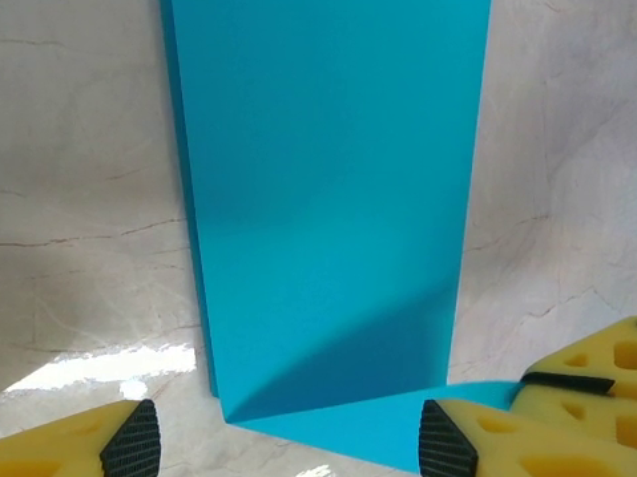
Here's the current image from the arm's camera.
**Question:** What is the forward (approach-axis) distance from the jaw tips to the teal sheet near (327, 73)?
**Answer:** Measured along the approach axis, the fingertips are short of the teal sheet by 0.055 m.

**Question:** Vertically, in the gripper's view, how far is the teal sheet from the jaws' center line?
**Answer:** In the wrist view, the vertical jog that puts the tool tip in line with the teal sheet is 0.052 m up.

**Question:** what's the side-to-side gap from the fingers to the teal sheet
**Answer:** To be in line with the teal sheet, the fingertips should slide 0.009 m right.

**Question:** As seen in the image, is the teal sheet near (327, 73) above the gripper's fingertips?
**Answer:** Yes.

